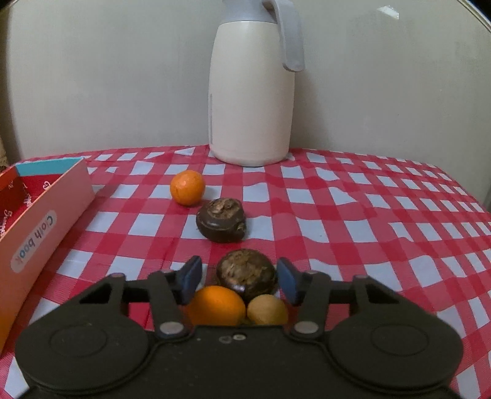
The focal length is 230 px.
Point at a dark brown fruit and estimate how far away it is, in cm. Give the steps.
Position in the image: (220, 219)
Edges: (196, 222), (245, 218)
Span in pixels = √((245 − 196)² + (222 − 218)²) = 49 px
Real span ≈ 4.2 cm
Depth = focal length × real span ÷ span in pixels = 230 × 4.2 ÷ 49 = 19.7 cm
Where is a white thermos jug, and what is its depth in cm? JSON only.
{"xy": [258, 47], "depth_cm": 23.3}
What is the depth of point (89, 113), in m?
0.40
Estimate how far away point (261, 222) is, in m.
0.22
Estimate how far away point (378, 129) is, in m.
0.41
